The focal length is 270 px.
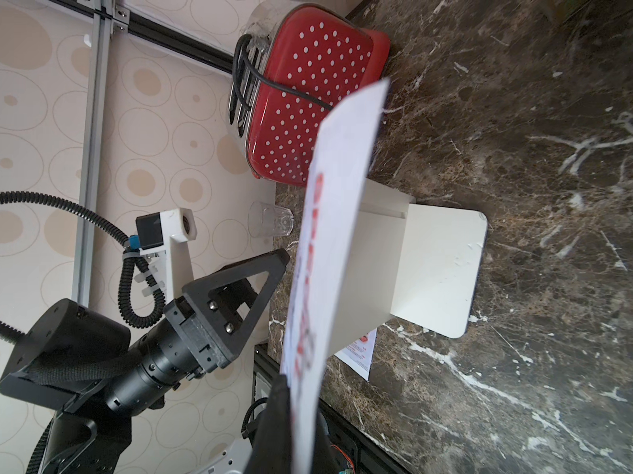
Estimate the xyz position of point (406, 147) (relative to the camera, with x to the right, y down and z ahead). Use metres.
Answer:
(0.133, -0.125, 0.414)

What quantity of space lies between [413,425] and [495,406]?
0.12 meters

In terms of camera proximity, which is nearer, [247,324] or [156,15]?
[247,324]

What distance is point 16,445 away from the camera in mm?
459

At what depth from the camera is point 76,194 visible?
511 millimetres

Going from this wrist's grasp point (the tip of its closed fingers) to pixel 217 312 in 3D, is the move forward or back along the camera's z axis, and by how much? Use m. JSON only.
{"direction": "forward", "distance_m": 0.110}

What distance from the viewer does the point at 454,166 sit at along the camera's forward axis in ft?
1.18

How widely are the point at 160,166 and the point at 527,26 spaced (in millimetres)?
679

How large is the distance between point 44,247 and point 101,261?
0.325 ft

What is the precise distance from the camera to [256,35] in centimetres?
35.9

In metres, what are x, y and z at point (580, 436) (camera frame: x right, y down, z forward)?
(0.235, 0.167, 0.263)

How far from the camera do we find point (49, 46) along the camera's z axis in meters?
0.48

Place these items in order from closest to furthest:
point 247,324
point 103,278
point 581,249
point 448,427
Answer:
point 247,324 → point 581,249 → point 448,427 → point 103,278

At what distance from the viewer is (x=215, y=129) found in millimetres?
691

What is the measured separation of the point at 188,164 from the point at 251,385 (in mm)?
612

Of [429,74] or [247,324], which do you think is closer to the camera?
[247,324]

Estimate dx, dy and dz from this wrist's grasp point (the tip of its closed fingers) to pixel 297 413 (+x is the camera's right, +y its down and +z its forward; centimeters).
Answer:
(0.3, -0.6, -2.4)

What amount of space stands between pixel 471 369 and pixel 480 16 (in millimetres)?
399

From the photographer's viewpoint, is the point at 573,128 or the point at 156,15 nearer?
the point at 573,128

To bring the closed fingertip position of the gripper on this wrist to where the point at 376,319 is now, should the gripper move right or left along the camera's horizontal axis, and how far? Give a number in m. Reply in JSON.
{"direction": "right", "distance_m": 0.084}

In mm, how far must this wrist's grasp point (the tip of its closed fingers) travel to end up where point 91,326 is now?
209

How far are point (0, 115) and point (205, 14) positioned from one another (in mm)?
441

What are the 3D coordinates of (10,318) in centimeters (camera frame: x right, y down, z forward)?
(-58.5, 14.5, 45.2)

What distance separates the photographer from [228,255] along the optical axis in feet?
2.36

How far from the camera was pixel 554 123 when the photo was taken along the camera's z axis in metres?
0.29

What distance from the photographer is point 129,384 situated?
22.8 cm

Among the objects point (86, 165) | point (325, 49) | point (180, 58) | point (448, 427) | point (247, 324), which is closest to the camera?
point (247, 324)
